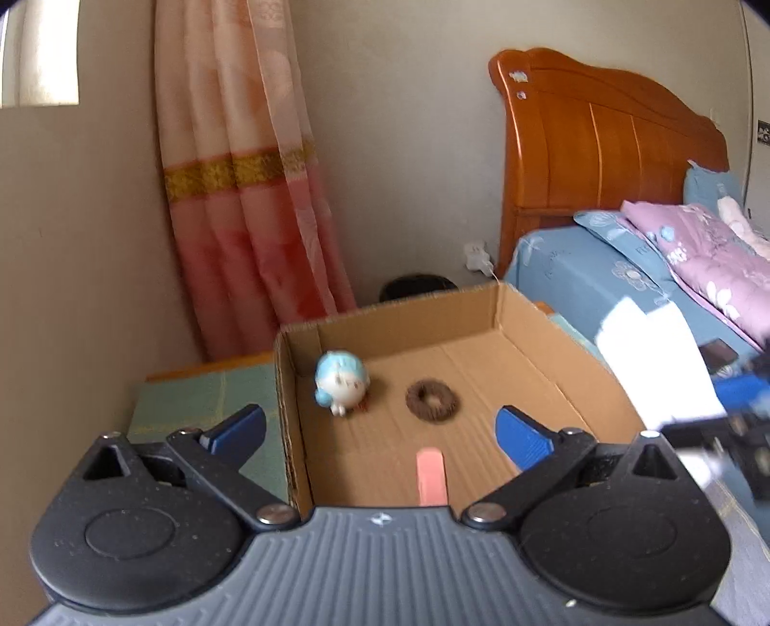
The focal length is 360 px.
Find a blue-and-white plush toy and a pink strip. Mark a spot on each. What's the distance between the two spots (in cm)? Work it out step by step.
Blue-and-white plush toy: pixel (341, 382), depth ≈ 30.0 cm
Pink strip: pixel (430, 476), depth ≈ 25.1 cm
Difference across the image ≈ 9.6 cm
Depth difference = 30.0 - 25.1 = 4.9 cm
Total distance = √(difference across the image² + depth difference²) = √(9.6² + 4.9²) = 10.8 cm
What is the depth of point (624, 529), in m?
0.046
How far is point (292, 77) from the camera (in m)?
0.585
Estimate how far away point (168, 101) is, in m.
0.469
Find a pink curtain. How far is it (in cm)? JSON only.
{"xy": [240, 202], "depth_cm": 60.2}
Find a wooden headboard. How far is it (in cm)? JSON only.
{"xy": [601, 163], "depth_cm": 99.0}
